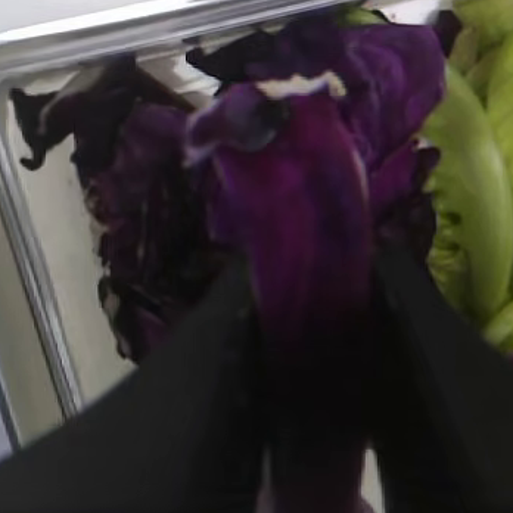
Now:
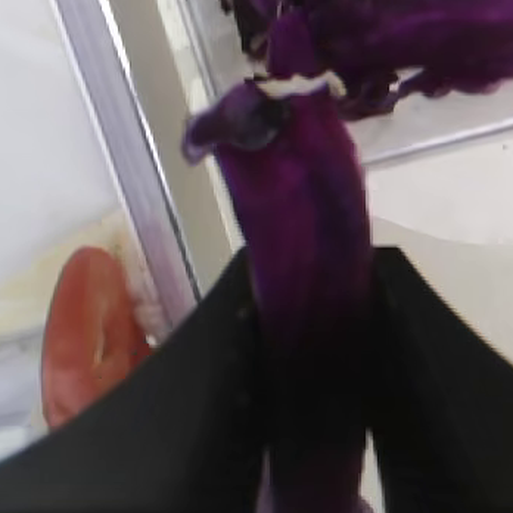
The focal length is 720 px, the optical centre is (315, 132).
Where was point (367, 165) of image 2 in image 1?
hidden
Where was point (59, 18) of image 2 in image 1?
out of view
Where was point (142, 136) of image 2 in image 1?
hidden
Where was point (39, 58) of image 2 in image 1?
out of view
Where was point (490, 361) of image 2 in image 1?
on the gripper
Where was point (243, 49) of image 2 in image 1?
hidden
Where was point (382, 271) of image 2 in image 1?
on the gripper
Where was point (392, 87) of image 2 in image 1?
hidden
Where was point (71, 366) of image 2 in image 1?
out of view
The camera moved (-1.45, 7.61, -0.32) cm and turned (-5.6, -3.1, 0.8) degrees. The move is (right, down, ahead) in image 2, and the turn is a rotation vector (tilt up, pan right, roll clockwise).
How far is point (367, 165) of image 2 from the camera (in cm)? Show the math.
Match in image 1: hidden, so can't triangulate
Depth ≈ 24.1 cm
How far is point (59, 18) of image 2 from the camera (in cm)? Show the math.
Match in image 1: out of view, so can't triangulate
Depth ≈ 22.9 cm
